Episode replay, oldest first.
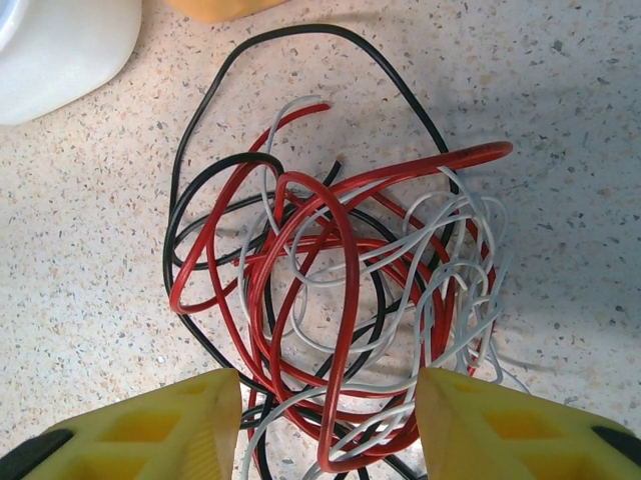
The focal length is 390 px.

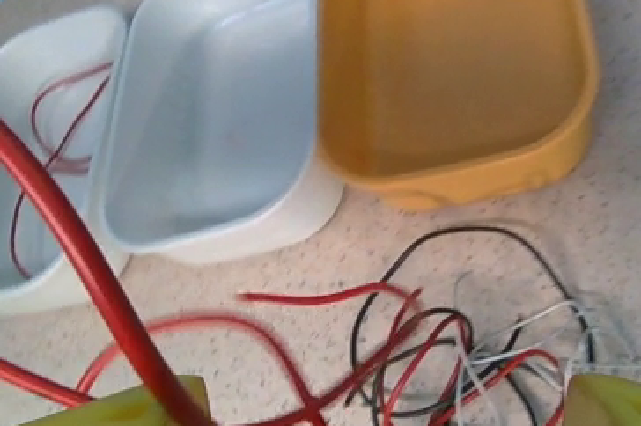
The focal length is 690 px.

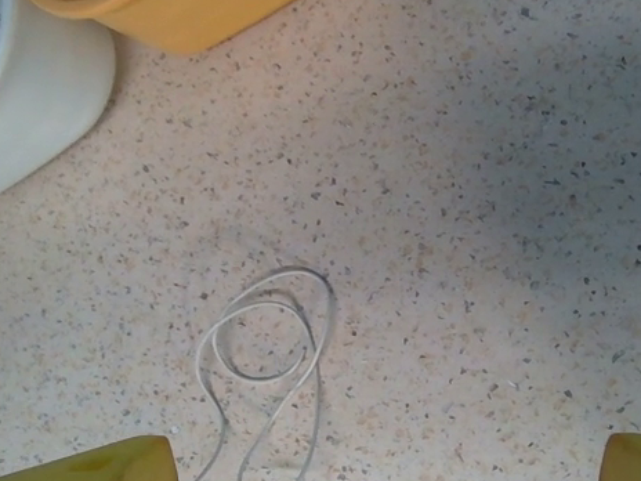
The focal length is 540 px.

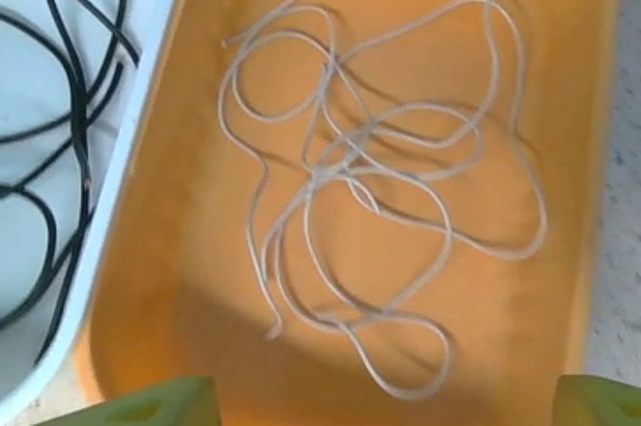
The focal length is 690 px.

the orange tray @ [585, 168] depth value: 24.4 centimetres
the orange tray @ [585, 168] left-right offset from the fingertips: right by 7.2 centimetres
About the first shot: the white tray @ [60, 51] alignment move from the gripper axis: left by 12.2 centimetres, up by 7.3 centimetres
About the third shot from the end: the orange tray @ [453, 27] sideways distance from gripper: right by 5.1 centimetres
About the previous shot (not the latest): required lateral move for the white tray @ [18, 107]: left
